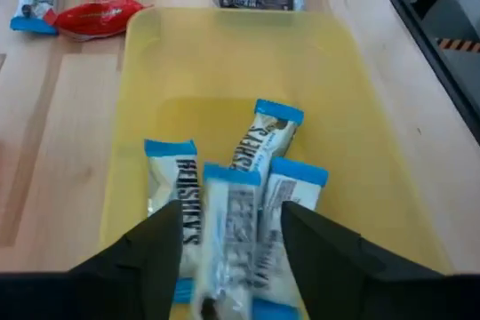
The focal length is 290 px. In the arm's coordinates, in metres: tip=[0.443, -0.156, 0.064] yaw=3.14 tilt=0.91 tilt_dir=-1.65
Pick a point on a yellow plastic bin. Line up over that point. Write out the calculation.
Yellow plastic bin: pixel (373, 141)
Spot straight below the gripper: (218, 249)
Error right in the picture ≈ 0.074 m
Error up in the picture ≈ 0.042 m
Picture right, in the arm's axes = (cos(yaw), sin(yaw)) = (cos(3.14), sin(3.14)) = (-1.000, 0.002)
Picture up, in the arm's axes = (-sin(yaw), cos(yaw)) = (-0.002, -1.000)
Move = error right · picture right + error up · picture up = 0.074 · (-1.000, 0.002) + 0.042 · (-0.002, -1.000) = (-0.074, -0.042) m
Goal = tip + move = (0.443, -0.156) + (-0.074, -0.042) = (0.369, -0.198) m
Distance to move = √((-0.074)² + (-0.042)²) = 0.085 m
Already lined up (within 0.02 m)? 0.085 ≥ 0.02, so no
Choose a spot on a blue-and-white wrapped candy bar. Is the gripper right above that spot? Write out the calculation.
Blue-and-white wrapped candy bar: pixel (226, 236)
Spot straight below the gripper: (218, 249)
Error right in the picture ≈ 0.004 m
Error up in the picture ≈ 0.007 m
Picture right, in the arm's axes = (cos(yaw), sin(yaw)) = (cos(3.14), sin(3.14)) = (-1.000, 0.002)
Picture up, in the arm's axes = (-sin(yaw), cos(yaw)) = (-0.002, -1.000)
Move = error right · picture right + error up · picture up = 0.004 · (-1.000, 0.002) + 0.007 · (-0.002, -1.000) = (-0.004, -0.007) m
Goal = tip + move = (0.443, -0.156) + (-0.004, -0.007) = (0.439, -0.163) m
Distance to move = √((-0.004)² + (-0.007)²) = 0.008 m
Lined up (within 0.02 m)? 0.008 < 0.02, so yes
